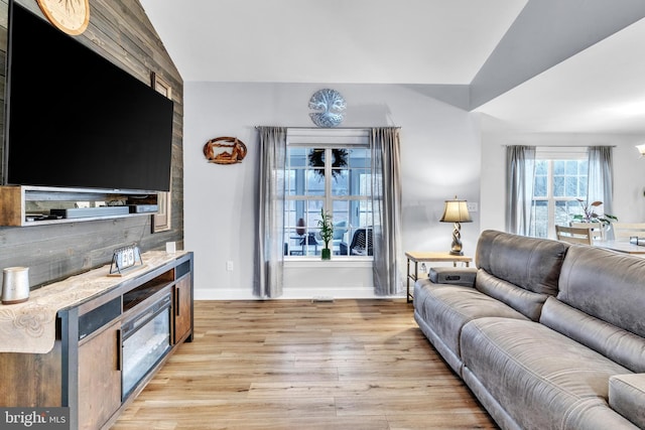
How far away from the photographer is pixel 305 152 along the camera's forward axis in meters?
4.34

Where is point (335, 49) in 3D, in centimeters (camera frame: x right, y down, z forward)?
(14, -181, 369)

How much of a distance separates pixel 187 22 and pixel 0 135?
2.31m

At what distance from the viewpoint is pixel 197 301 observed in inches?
162

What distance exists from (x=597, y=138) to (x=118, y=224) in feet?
22.2

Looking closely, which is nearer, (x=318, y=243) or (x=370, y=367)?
(x=370, y=367)

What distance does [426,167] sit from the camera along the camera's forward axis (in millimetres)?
4266

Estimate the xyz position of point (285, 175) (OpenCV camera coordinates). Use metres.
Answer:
(-0.46, -0.49, 4.22)

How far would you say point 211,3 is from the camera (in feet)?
10.5

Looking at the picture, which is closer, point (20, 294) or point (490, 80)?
point (20, 294)

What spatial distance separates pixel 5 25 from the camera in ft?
5.72

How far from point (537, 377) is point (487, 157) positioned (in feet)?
14.8

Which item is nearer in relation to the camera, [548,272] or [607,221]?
[548,272]

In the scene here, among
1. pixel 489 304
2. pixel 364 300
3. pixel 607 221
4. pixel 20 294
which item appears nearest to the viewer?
pixel 20 294

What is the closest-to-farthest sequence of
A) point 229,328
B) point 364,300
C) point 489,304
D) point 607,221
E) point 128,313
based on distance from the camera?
point 128,313 → point 489,304 → point 229,328 → point 364,300 → point 607,221

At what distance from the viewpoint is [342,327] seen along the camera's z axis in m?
3.28

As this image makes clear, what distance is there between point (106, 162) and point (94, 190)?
210 millimetres

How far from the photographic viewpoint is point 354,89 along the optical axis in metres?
4.19

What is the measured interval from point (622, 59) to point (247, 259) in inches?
159

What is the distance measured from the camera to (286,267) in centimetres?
425

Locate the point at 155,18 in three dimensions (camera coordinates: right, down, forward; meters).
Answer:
(-1.65, -1.94, 3.33)

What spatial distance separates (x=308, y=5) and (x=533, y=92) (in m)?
2.40

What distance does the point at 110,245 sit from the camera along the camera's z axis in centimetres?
260
